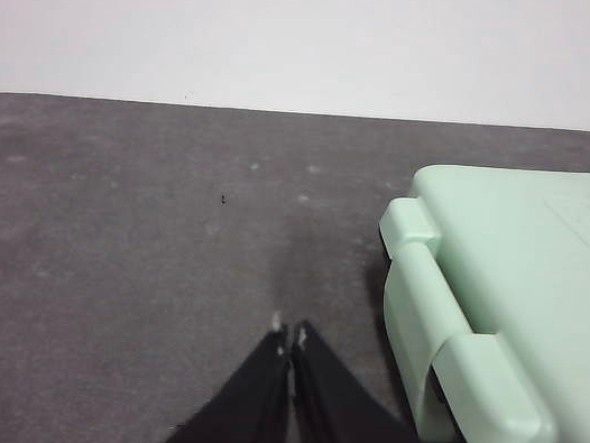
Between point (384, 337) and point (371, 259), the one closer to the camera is point (384, 337).
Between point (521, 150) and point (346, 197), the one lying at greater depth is point (521, 150).
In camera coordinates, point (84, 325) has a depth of 30.7 cm.
